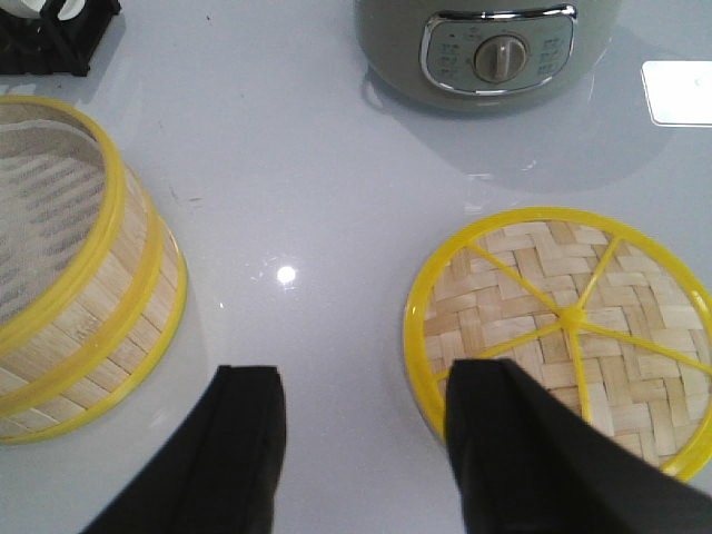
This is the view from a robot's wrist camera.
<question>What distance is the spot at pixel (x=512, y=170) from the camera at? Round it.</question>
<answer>19 inches</answer>
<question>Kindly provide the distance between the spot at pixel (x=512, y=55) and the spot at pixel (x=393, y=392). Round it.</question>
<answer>11 inches</answer>
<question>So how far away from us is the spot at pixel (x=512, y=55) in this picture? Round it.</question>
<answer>17 inches</answer>
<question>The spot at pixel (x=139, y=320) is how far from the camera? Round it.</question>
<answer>15 inches</answer>
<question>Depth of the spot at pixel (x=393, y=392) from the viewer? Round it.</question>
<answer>15 inches</answer>
